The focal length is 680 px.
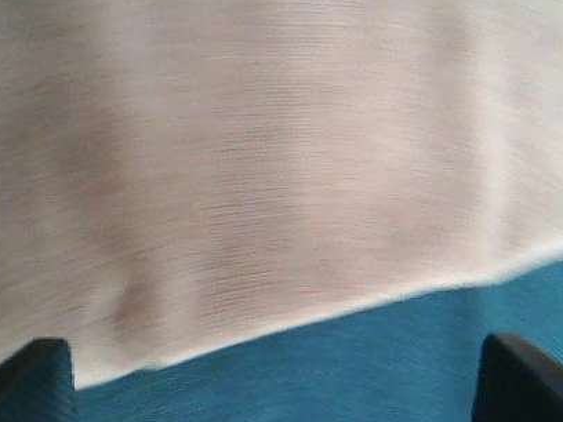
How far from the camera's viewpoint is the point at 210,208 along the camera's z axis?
180 mm

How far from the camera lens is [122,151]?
16.6cm

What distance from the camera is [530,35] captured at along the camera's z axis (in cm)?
23.7

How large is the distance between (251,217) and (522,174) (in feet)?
0.36

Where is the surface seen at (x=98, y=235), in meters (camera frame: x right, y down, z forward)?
(-0.044, 0.006, 0.165)

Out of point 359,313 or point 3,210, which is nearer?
point 3,210

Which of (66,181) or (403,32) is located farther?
(403,32)

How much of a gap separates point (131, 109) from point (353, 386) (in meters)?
0.11

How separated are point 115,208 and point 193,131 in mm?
28

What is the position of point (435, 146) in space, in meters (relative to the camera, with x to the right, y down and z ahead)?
(0.050, -0.021, 0.220)

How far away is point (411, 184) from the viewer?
0.710ft

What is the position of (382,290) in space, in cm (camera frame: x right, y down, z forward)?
(3.2, 2.5, 21.5)

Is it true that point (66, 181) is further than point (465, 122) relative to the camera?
No

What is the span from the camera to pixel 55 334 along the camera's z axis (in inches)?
6.38

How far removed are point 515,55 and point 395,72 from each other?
5.4 centimetres

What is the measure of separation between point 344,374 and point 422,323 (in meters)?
0.03

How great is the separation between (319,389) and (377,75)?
9.6 cm

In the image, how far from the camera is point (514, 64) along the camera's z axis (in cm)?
23.4

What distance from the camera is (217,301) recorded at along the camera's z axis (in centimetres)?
18.4

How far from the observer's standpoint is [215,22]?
0.573 ft

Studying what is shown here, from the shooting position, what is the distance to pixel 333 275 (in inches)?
8.04
